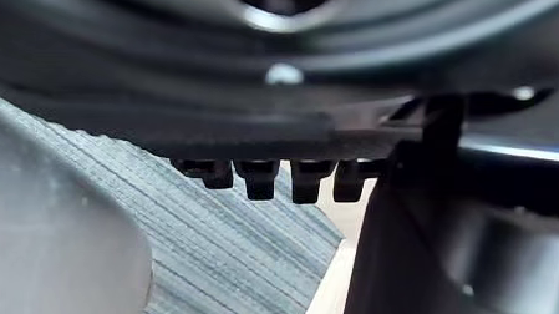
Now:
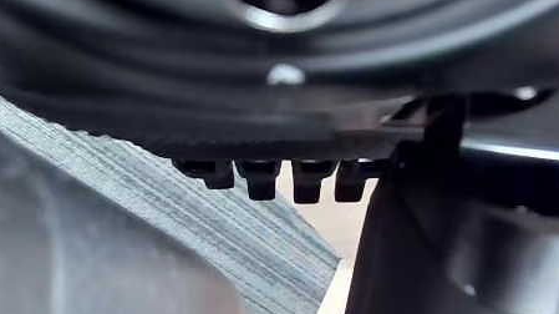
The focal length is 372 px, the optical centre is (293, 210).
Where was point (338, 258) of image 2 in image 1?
[339, 238]
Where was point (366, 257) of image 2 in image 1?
on the gripper
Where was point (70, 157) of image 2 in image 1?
hidden
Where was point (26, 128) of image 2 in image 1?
hidden
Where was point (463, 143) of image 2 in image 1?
on the gripper
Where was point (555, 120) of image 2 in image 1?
on the gripper
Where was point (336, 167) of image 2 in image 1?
on the gripper
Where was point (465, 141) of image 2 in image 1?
on the gripper
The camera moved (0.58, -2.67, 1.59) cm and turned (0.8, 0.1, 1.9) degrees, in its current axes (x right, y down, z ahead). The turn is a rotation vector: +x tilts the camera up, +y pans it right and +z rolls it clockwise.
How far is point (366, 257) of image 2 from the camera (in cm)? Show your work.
In image 1: it moves with the camera, so can't triangulate
Depth ~ 6.2 cm
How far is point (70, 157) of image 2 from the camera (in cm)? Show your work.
In image 1: hidden, so can't triangulate
Depth ~ 46.8 cm
